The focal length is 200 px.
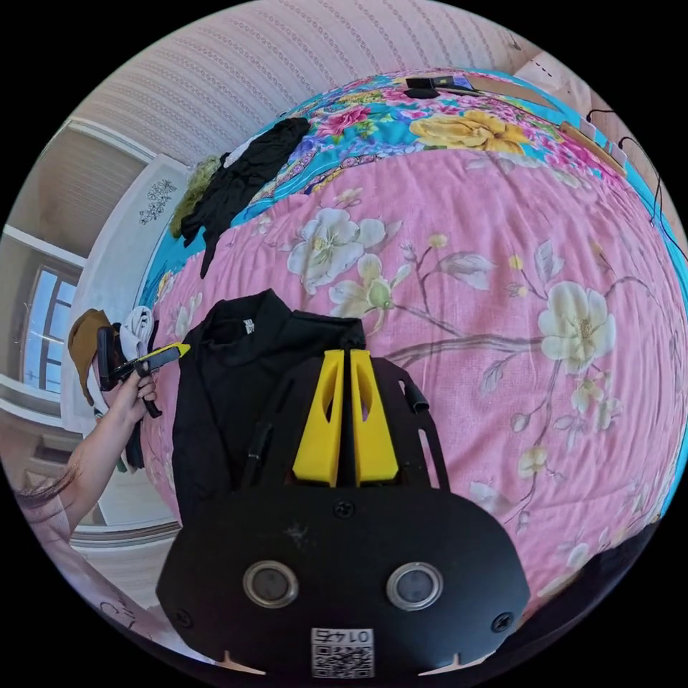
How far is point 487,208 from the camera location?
0.131 metres

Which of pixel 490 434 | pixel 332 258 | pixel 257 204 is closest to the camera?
pixel 490 434

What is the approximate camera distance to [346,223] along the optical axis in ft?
0.598

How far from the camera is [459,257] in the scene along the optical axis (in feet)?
0.445

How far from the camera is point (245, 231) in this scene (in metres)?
0.295

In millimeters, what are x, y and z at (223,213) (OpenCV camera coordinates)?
(-280, -313, 343)

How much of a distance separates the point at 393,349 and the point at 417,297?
4.4cm

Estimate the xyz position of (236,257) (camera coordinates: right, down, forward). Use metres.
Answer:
(-0.175, -0.149, 0.273)

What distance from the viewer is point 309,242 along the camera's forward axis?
0.199 m

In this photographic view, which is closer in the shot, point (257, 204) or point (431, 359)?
point (431, 359)

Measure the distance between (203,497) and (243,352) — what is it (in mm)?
268

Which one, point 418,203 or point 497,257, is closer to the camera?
point 497,257

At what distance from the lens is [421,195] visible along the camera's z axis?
16.0 centimetres

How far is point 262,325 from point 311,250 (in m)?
0.093

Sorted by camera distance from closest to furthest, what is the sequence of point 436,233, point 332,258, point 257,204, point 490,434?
point 490,434 < point 436,233 < point 332,258 < point 257,204

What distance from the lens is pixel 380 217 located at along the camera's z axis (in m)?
0.170

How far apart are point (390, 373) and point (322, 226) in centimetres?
18.0

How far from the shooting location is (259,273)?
0.759 ft

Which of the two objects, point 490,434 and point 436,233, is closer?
point 490,434

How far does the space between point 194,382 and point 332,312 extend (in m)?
0.266

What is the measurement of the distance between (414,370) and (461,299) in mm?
63

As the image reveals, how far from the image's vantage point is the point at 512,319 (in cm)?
11.3

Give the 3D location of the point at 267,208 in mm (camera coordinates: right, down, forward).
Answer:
(-140, -253, 288)
